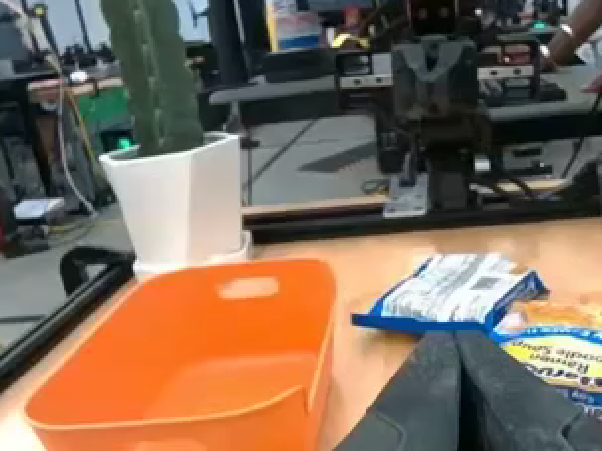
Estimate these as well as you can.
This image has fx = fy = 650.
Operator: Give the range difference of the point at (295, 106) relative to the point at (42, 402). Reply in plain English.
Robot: The gap is 78.5cm.
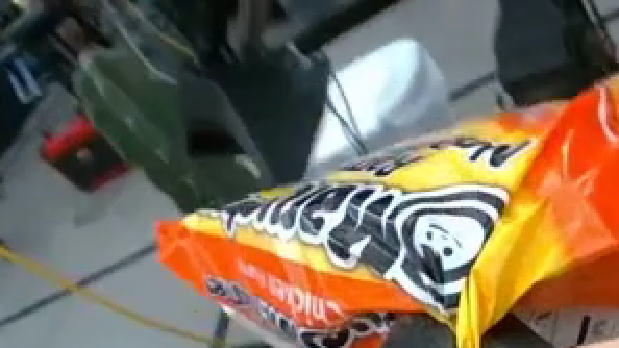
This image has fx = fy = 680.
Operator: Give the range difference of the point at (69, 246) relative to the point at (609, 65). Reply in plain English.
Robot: The gap is 354.9cm.
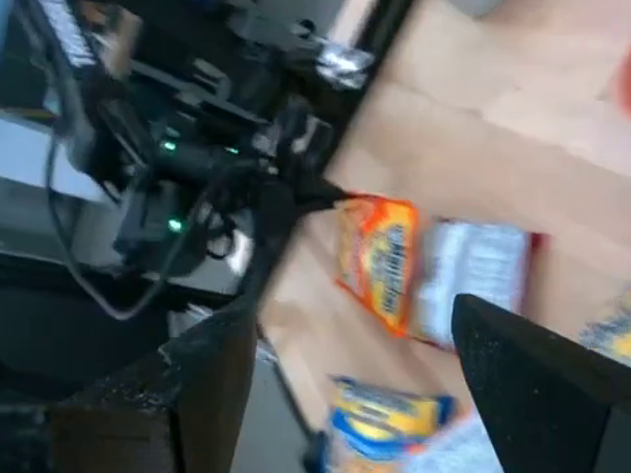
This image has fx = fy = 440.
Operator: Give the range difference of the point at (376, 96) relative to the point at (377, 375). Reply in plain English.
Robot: The gap is 12.3cm.
